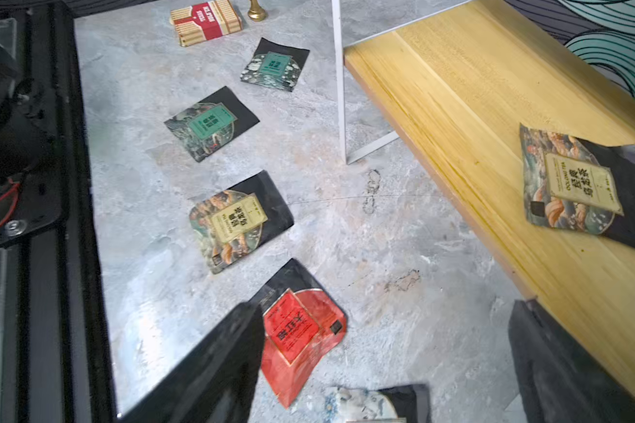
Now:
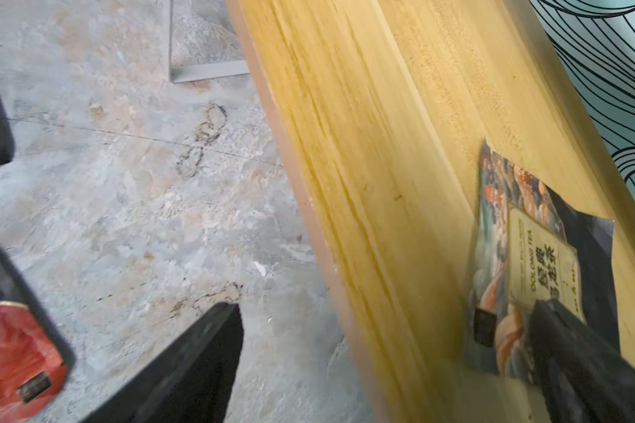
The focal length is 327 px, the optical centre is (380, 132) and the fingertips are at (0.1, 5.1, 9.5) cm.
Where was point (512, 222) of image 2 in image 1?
[548, 160]
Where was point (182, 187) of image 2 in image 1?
[369, 220]
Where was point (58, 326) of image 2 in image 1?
[335, 300]
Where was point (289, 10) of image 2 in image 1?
[404, 101]
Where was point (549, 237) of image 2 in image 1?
[582, 163]
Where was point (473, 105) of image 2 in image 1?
[510, 109]
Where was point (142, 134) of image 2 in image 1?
[342, 196]
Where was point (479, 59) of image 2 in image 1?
[509, 82]
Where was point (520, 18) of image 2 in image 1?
[536, 42]
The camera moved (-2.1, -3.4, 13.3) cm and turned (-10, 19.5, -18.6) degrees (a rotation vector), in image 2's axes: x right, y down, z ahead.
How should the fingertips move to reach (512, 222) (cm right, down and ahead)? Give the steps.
In image 1: (548, 160)
Lens distortion: small
Without the rotation = (548, 160) rotated by (10, -19.5, 18.6) degrees = (418, 133)
Shift in x = 418 - 512 = -94 px
Pixels from centre = 418 - 380 = 38 px
Depth = (focal length * move right - pixels from centre * move ahead) / shift = (327 * (-2.1) - 38 * 13.3) / (-94) = (-686.7 - 505.4) / (-94) = -1192.1 / (-94) = 12.7 cm
Right of the camera ≈ 5.1 cm
Down from the camera ≈ 3.3 cm
Offset = (right, down, depth) - fingertips = (5.1, 3.3, 12.7) - (0.1, 5.1, 9.5) = (5.0, -1.8, 3.2) cm
Between the fingers? no
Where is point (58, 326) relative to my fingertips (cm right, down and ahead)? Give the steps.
In image 1: (335, 300)
Lens distortion: small
Without the rotation = (335, 300) rotated by (10, -19.5, 18.6) degrees = (172, 208)
Shift in y = 208 - 326 = -118 px
Pixels from centre = 208 - 132 = 76 px
Depth = (focal length * move down - pixels from centre * move ahead) / shift = (327 * (-3.4) - 76 * 13.3) / (-118) = (-1111.8 - 1010.8) / (-118) = -2122.6 / (-118) = 18.0 cm
Right of the camera ≈ -17.8 cm
Down from the camera ≈ 10.0 cm
Offset = (right, down, depth) - fingertips = (-17.8, 10.0, 18.0) - (0.1, 5.1, 9.5) = (-17.9, 4.9, 8.5) cm
Between the fingers? no
